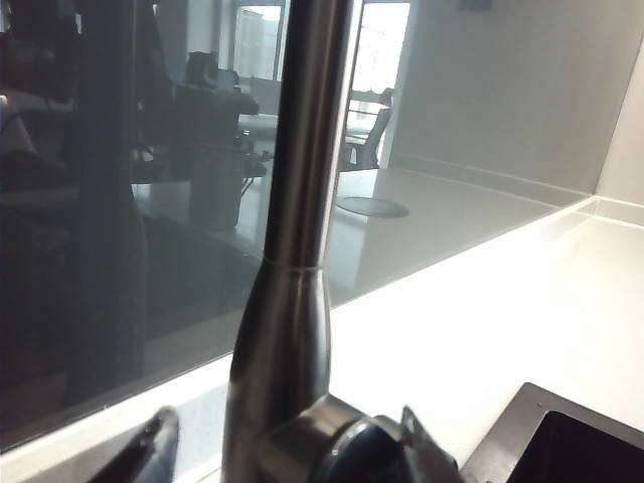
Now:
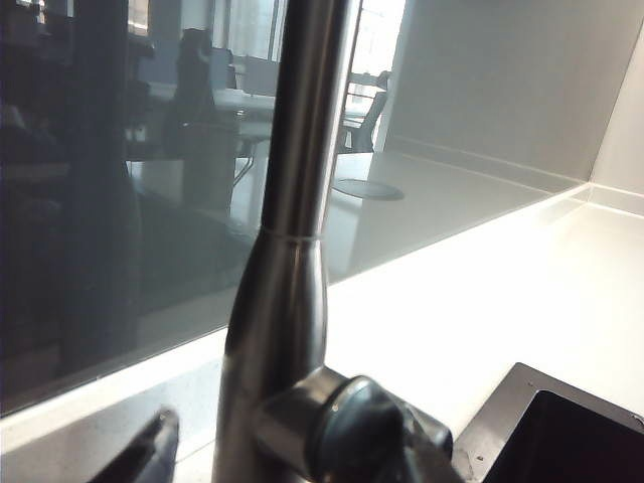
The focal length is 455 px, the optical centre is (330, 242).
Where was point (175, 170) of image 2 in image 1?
[182, 192]
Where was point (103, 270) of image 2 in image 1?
[110, 295]
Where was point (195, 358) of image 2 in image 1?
[204, 383]
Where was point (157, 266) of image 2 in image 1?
[164, 289]
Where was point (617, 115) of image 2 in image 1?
[616, 127]
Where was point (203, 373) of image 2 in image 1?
[212, 399]
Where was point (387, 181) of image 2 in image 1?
[393, 198]
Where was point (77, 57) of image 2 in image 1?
[84, 82]
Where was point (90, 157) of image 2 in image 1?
[97, 181]
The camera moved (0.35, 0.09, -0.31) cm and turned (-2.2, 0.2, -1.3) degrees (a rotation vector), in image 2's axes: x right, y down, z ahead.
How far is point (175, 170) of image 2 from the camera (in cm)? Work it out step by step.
In image 1: (182, 192)
Lens distortion: small
With the camera's turn undone = (182, 192) rotated by (2.2, -0.2, 1.3) degrees = (181, 171)
Disparity in x = 181 - 175 = 6 px, too small to triangulate
Estimated depth ≈ 20.6 cm
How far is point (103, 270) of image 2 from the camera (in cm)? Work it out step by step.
In image 1: (110, 295)
Lens distortion: small
With the camera's turn undone = (110, 295) rotated by (2.2, -0.2, 1.3) degrees = (108, 272)
Disparity in x = 108 - 103 = 5 px, too small to triangulate
Estimated depth ≈ 19.6 cm
